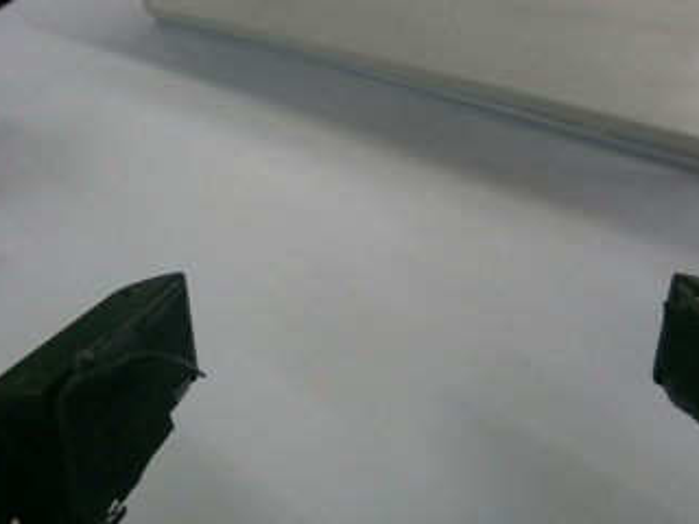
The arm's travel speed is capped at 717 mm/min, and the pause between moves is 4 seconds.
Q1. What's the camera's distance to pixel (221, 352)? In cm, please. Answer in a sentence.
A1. It's 19 cm away.

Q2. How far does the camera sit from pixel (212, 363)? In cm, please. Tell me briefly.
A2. Estimated at 19 cm.

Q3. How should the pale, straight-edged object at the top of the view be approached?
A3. Slowly, without scraping the surface.

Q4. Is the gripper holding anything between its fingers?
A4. No, nothing.

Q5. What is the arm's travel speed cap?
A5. The travel speed is capped at 717 mm/min.

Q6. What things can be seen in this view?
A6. Two dark gripper fingers, a plain whitish surface and part of a pale, straight-edged object.

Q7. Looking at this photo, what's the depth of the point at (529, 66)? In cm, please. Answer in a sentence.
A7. I'd estimate 22 cm.

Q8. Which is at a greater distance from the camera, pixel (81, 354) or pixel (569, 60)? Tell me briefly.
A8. Looks like pixel (569, 60).

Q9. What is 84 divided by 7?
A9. 84 divided by 7 is 12.

